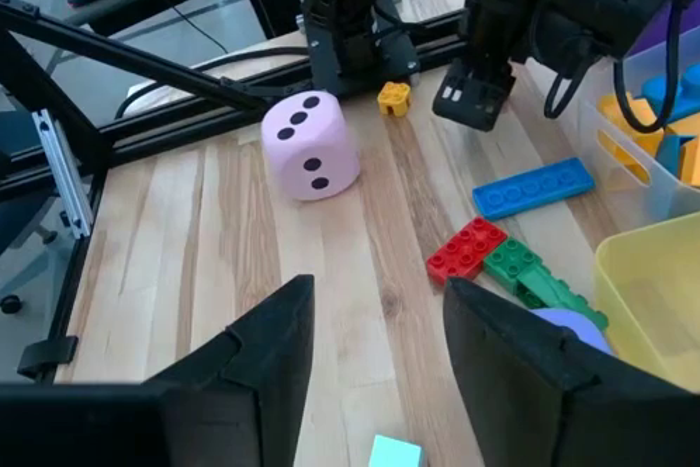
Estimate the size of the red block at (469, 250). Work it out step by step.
Physical span ≈ 6.7 cm
Edge pixels: (435, 282), (496, 227)
Apparent span = sqrt((496 - 435)^2 + (282 - 227)^2) = 82 px
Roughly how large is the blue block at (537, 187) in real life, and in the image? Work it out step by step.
Physical span ≈ 9.7 cm
Edge pixels: (477, 206), (586, 172)
Apparent span = sqrt((586 - 477)^2 + (206 - 172)^2) = 114 px
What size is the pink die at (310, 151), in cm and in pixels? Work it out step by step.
Physical span ≈ 10.3 cm
Edge pixels: (290, 97), (327, 195)
Apparent span = sqrt((327 - 290)^2 + (195 - 97)^2) = 105 px
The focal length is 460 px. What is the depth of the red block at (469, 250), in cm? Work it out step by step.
Distance from the camera = focal length * physical span / apparent span = 460 * 6.7 / 82 = 37.6 cm
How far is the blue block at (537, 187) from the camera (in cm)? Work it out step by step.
Distance from the camera = focal length * physical span / apparent span = 460 * 9.7 / 114 = 39.1 cm
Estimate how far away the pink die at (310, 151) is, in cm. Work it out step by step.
Distance from the camera = focal length * physical span / apparent span = 460 * 10.3 / 105 = 45.1 cm
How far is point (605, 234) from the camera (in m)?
0.369
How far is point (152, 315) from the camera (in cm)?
44.2
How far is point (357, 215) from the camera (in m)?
0.448
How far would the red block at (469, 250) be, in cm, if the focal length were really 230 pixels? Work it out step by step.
Distance from the camera = focal length * physical span / apparent span = 230 * 6.7 / 82 = 18.8 cm
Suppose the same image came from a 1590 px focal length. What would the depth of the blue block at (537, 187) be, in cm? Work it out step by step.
Distance from the camera = focal length * physical span / apparent span = 1590 * 9.7 / 114 = 135.3 cm
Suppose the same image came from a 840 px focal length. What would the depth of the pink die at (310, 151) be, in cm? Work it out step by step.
Distance from the camera = focal length * physical span / apparent span = 840 * 10.3 / 105 = 82.4 cm
